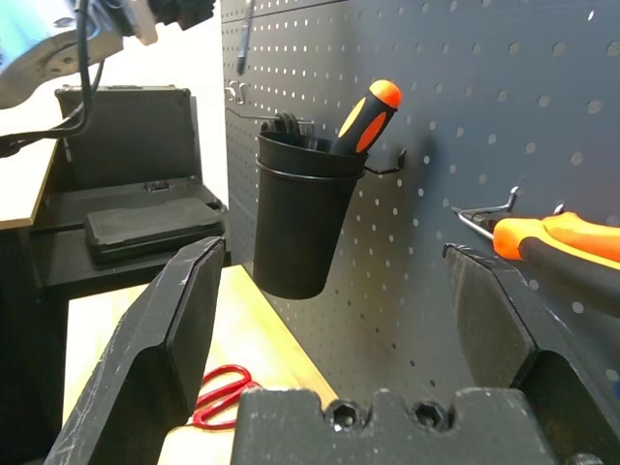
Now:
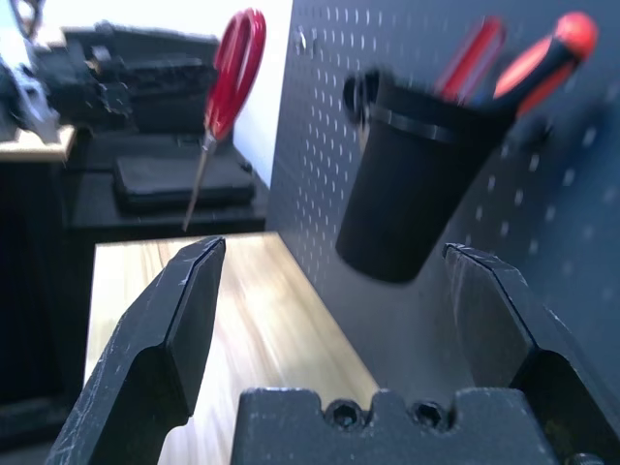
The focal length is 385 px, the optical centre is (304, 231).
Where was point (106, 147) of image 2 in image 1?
[77, 204]
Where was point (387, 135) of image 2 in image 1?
[271, 179]
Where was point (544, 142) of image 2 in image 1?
[402, 167]
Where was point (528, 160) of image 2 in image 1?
[396, 181]
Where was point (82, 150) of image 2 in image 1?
[55, 211]
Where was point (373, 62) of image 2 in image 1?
[287, 108]
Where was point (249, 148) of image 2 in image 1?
[216, 187]
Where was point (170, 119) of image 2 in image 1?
[137, 169]
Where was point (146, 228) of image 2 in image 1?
[121, 276]
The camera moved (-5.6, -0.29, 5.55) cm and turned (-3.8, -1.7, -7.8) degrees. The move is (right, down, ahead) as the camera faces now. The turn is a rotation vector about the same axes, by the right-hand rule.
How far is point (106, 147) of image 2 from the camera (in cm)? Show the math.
Same point in image 1: (77, 204)
Lens distortion: small
Without the rotation = (77, 204) rotated by (3.8, 1.7, 7.8) degrees = (97, 149)
Shift in x = 97 - 106 = -9 px, too small to triangulate
Depth ≈ 119.5 cm
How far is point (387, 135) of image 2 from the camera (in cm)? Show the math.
Same point in image 1: (271, 179)
Lens distortion: small
Without the rotation = (271, 179) rotated by (3.8, 1.7, 7.8) degrees = (291, 150)
Shift in x = 291 - 387 = -96 px
Pixels from centre = 291 - 304 = -13 px
Depth = (focal length · move right - pixels from centre · move ahead) / shift = (385 · (-5.6) - (-13) · 5.55) / (-96) = (-2156 - (-72.15)) / (-96) = -2083.85 / (-96) = 21.7 cm
